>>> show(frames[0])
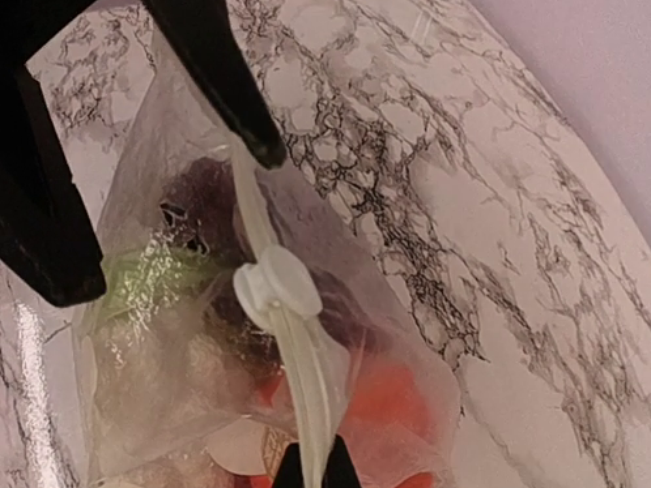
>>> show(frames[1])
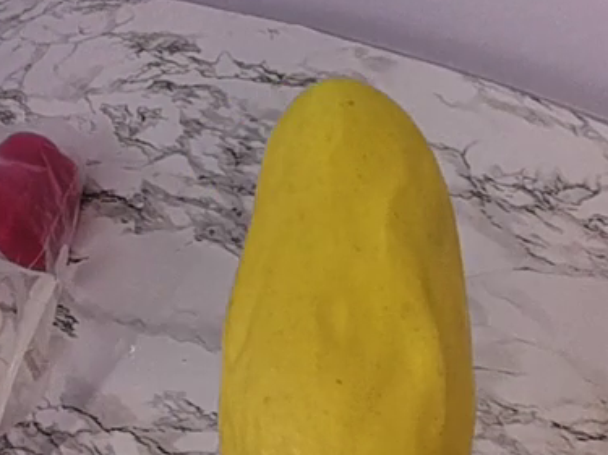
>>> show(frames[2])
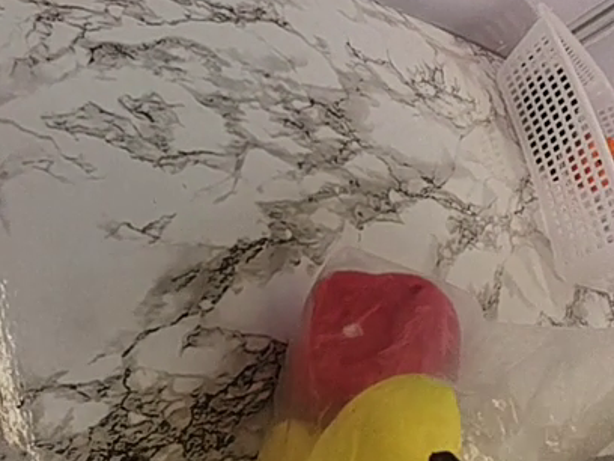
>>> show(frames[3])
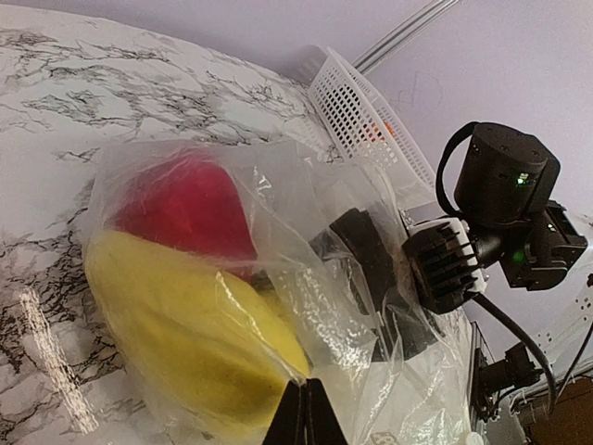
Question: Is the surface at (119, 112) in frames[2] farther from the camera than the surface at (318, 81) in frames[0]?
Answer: no

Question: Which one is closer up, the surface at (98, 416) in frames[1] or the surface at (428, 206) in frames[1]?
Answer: the surface at (428, 206) in frames[1]

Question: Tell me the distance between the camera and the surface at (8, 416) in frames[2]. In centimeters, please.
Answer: 15cm

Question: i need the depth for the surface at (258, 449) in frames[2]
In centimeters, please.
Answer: 21cm

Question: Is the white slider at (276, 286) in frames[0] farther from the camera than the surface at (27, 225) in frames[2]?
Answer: no

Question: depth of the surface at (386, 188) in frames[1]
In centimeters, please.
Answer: 10cm

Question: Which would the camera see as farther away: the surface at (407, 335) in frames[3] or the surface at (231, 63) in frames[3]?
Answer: the surface at (231, 63) in frames[3]

